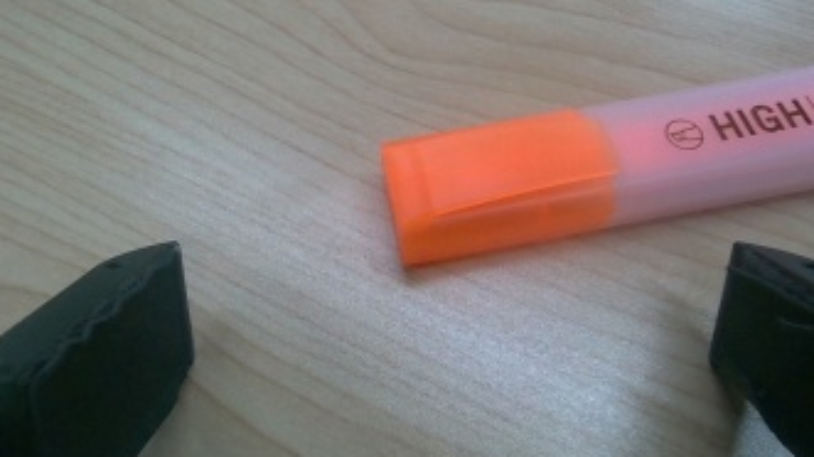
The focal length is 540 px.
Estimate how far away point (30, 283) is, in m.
0.102
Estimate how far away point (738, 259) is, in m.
0.077
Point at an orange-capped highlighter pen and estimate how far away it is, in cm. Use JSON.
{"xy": [534, 178], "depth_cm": 9.6}
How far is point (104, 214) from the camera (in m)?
0.109
